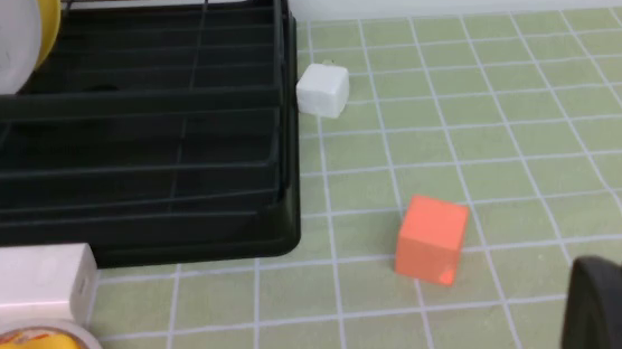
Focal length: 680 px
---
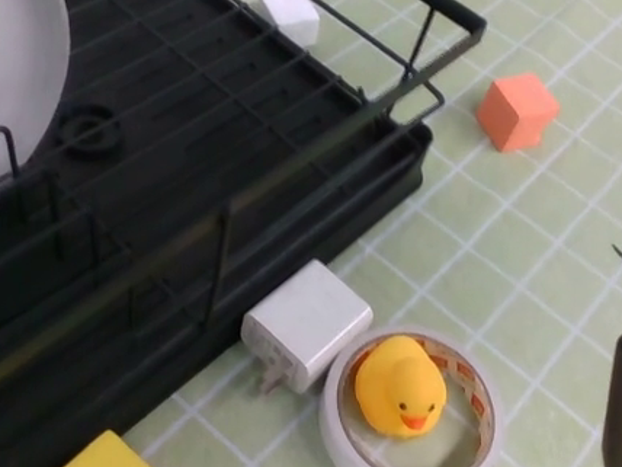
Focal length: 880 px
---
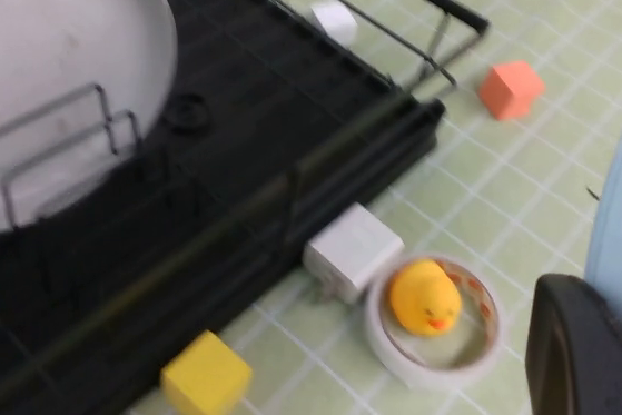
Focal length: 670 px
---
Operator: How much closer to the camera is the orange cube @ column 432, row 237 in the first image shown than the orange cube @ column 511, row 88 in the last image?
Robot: 7.3 inches
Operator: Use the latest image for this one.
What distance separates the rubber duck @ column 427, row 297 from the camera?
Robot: 17.5 inches
